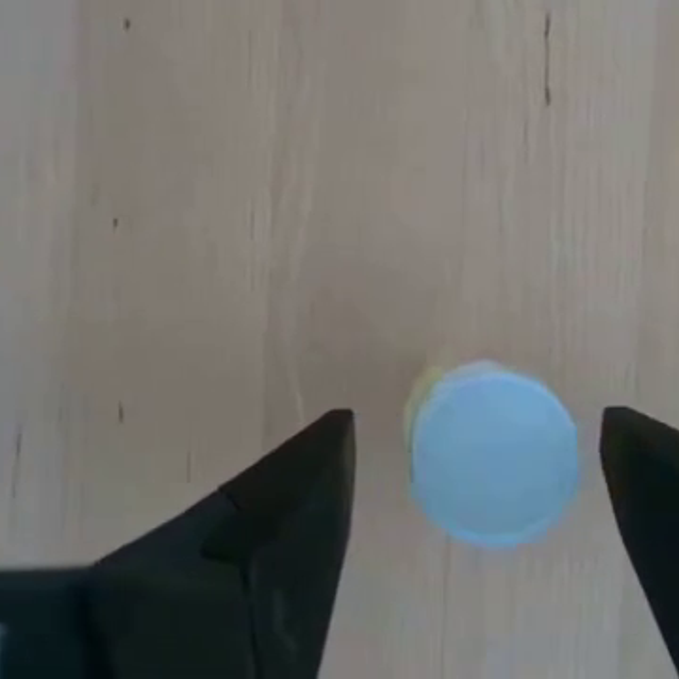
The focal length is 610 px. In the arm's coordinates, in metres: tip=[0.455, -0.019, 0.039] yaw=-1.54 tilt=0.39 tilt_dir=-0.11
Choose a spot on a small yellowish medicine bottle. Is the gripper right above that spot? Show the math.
Small yellowish medicine bottle: at (495, 453)
Going straight down, the gripper lands at: (482, 439)
Offset right in the image ≈ -0.002 m
Offset up in the image ≈ 0.001 m
Image right, in the arm's axes = (cos(yaw), sin(yaw)) = (cos(-1.54), sin(-1.54)) = (0.031, -1.000)
Image up, in the arm's axes = (-sin(yaw), cos(yaw)) = (1.000, 0.031)
Move = offset right · image right + offset up · image up = -0.002 · (0.031, -1.000) + 0.001 · (1.000, 0.031) = (0.001, 0.002) m
Target = tip + move = (0.455, -0.019) + (0.001, 0.002) = (0.456, -0.017) m
Distance to move = √(0.001² + 0.002²) = 0.002 m
Lined up (within 0.02 m)? 0.002 < 0.02, so yes
